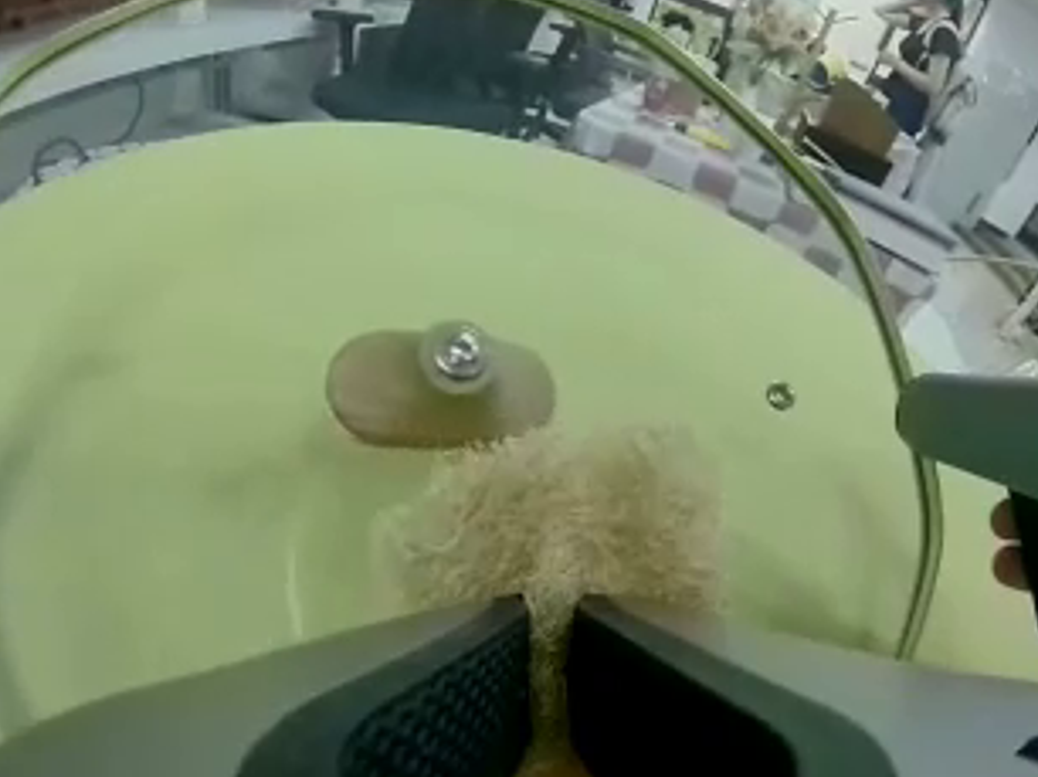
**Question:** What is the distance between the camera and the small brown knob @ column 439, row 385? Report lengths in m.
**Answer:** 0.139 m or so.

